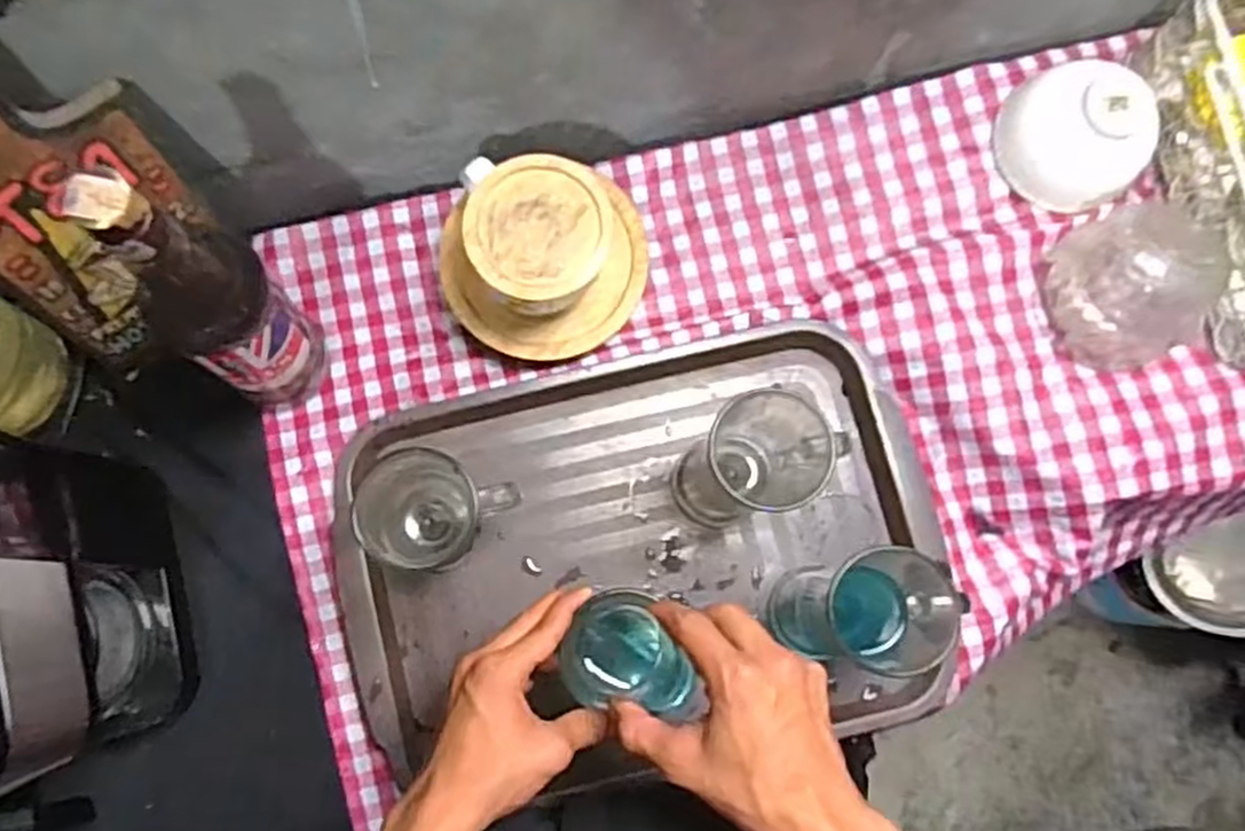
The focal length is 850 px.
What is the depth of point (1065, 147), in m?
0.587
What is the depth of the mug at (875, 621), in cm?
57.1
